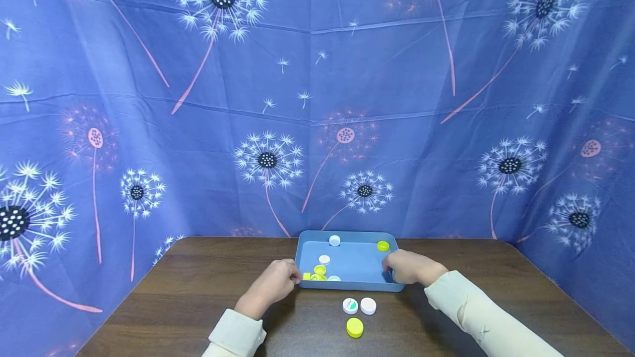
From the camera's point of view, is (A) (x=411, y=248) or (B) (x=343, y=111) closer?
(B) (x=343, y=111)

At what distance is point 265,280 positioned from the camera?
0.442 metres

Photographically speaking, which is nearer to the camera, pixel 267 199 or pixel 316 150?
pixel 316 150

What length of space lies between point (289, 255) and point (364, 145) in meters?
0.395

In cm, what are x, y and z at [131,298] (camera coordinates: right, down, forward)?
(-41.1, 30.4, 52.6)

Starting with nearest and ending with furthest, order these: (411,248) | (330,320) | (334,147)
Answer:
(330,320) → (334,147) → (411,248)

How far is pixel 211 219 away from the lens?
0.696 meters

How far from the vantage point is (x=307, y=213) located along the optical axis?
67.9cm

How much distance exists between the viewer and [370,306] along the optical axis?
1.610ft

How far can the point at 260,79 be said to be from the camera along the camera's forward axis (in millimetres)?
509

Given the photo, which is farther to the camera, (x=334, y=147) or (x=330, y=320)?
(x=334, y=147)

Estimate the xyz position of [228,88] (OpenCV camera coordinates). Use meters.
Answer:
(-0.186, -0.226, 0.518)

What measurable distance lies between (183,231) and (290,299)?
429 millimetres

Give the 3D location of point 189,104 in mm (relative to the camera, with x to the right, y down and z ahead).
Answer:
(-285, -192, 538)

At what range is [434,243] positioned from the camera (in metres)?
0.675

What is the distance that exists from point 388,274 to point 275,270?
0.965ft

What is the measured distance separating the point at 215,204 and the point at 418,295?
58.3 cm

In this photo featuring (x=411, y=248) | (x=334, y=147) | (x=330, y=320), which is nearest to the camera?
(x=330, y=320)

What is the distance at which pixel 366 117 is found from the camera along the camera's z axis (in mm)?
532

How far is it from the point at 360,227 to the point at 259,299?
373mm

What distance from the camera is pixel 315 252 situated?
2.154ft

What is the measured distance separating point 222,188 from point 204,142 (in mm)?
145

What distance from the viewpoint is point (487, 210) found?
0.667 m
